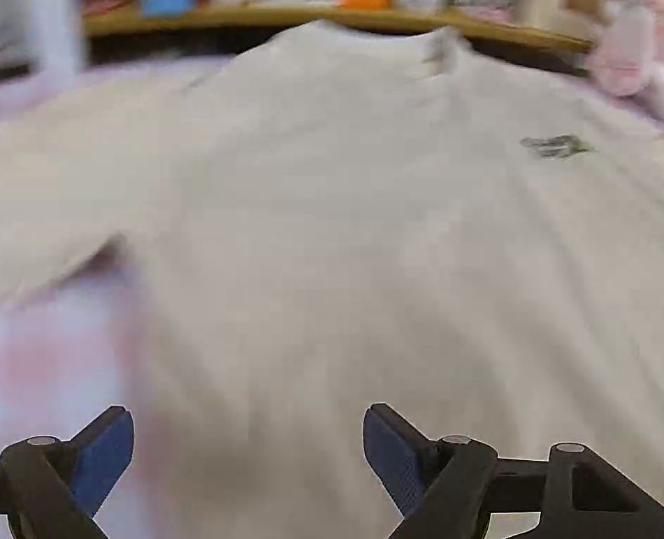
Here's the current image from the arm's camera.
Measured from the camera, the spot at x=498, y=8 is 563 mm away.
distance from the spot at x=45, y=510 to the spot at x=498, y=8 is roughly 664 mm
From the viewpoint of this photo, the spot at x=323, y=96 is 377 mm away.
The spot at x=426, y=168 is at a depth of 326 mm.
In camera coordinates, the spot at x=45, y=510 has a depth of 64 mm.
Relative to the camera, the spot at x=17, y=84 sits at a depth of 352 mm.
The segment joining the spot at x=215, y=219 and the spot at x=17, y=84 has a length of 251 mm.
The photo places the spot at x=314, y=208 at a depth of 280 mm.
